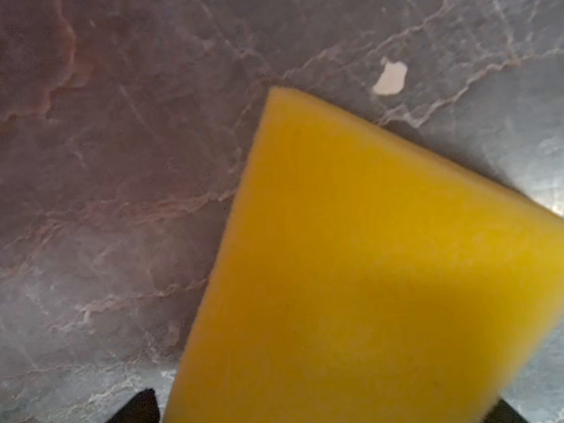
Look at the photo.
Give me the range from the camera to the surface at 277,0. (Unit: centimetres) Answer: 8.5 cm
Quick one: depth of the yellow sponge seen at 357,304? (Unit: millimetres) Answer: 71 mm
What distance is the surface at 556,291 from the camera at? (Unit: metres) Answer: 0.062 m
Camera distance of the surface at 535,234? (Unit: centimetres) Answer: 6.1 cm
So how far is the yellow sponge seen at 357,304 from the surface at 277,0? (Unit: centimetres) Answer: 7.1 cm
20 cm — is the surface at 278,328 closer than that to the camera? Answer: Yes
